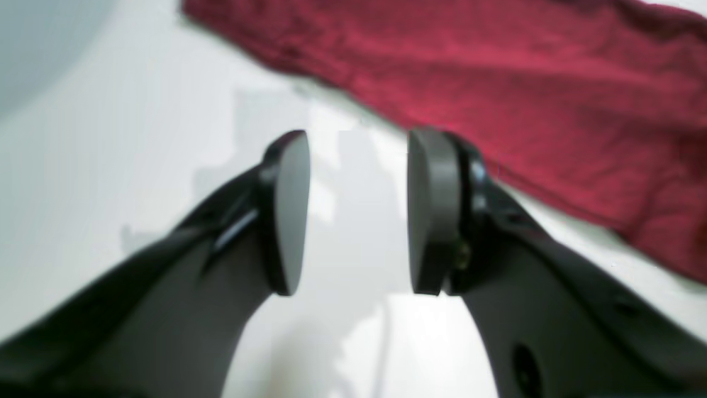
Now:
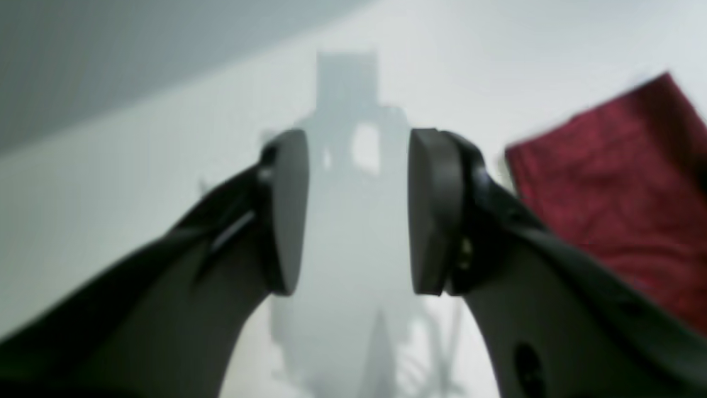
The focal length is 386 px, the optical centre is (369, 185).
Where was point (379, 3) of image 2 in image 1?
[78, 74]
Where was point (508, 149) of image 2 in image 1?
hidden
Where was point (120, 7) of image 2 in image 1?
out of view
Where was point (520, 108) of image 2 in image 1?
[238, 153]
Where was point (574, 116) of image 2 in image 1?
hidden
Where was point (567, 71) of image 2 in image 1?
[275, 107]
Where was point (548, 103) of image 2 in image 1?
[263, 143]
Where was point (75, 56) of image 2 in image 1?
out of view
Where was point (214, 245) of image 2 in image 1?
on the gripper
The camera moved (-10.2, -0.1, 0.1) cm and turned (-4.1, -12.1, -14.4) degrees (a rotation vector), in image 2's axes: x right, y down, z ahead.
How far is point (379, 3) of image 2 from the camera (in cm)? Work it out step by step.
In image 1: (78, 74)
Lens distortion: small
Without the rotation = (78, 74) rotated by (4.1, 12.1, 14.4) degrees = (218, 4)
Shift in x = 218 - 379 = -161 px
Pixels from centre = 218 - 369 = -151 px
Depth = (focal length * move right - pixels from centre * move ahead) / shift = (386 * (-10.2) - (-151) * 0.1) / (-161) = (-3937.2 - (-15.1)) / (-161) = -3922.1 / (-161) = 24.4 cm
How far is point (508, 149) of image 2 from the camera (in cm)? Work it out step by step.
In image 1: hidden, so can't triangulate
Estimated depth: about 21.2 cm
